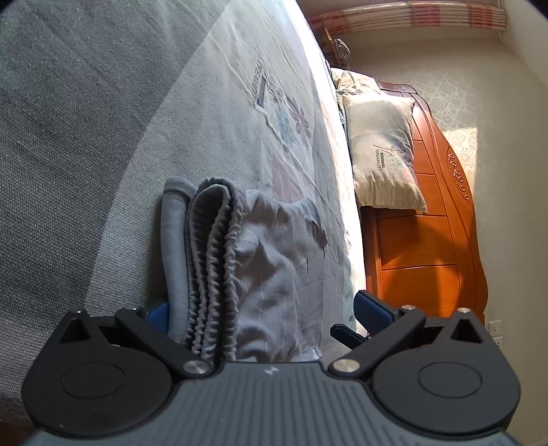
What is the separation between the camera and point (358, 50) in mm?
2012

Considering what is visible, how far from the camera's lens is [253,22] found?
1.039 feet

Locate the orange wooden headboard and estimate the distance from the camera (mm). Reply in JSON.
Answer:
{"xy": [427, 247], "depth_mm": 1046}

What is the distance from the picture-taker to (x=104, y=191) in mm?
111

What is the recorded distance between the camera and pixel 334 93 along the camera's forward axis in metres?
1.210

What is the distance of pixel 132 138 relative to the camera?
0.127 metres

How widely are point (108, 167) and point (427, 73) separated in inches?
95.92

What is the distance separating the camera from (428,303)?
94.4 cm

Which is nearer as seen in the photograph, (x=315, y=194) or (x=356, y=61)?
(x=315, y=194)

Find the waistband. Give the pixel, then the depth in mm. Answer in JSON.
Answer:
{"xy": [212, 247], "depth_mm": 133}

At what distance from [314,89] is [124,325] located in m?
0.742

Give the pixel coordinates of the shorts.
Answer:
(267,247)

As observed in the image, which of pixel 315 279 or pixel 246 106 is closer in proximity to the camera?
pixel 246 106

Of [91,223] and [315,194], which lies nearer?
[91,223]

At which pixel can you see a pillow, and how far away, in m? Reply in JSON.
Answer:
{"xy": [383, 154], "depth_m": 1.051}

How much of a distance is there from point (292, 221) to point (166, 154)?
0.170 m

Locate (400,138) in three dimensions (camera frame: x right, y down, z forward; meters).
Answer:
(0.630, -0.453, 1.070)

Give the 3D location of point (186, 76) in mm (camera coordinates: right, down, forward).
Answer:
(-68, -124, 169)

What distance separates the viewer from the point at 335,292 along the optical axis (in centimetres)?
54.0

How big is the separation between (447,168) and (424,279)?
27.73 inches

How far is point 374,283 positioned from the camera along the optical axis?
1065mm
